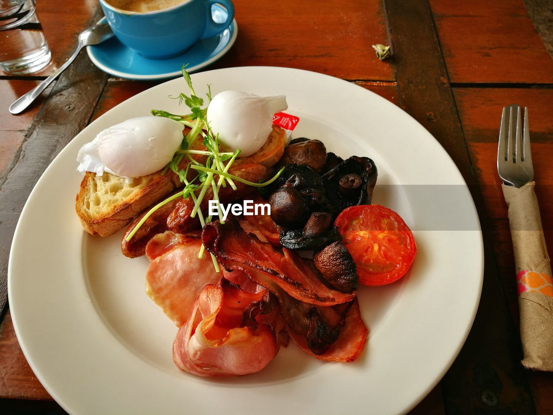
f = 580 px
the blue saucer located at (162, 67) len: 5.0 inches
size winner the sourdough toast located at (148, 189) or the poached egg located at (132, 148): the sourdough toast
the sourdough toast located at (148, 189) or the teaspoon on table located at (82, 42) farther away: the teaspoon on table
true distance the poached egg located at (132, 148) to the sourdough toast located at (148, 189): 1.3 inches
